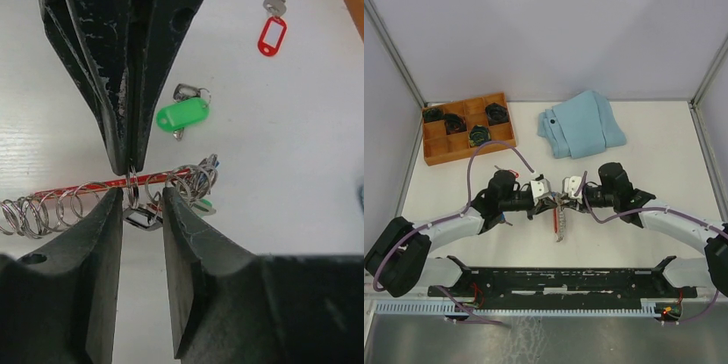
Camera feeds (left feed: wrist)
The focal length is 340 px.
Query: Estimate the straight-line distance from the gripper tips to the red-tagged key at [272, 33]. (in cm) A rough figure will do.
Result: It's 27 centimetres.
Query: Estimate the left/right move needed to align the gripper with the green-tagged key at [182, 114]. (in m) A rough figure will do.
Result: Close to 0.03 metres right.
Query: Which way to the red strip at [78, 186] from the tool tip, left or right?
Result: Going by the photo, left.
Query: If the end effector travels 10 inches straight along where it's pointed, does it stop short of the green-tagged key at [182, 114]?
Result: no
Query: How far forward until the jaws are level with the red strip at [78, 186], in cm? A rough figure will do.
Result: Roughly 6 centimetres ahead of the tips.
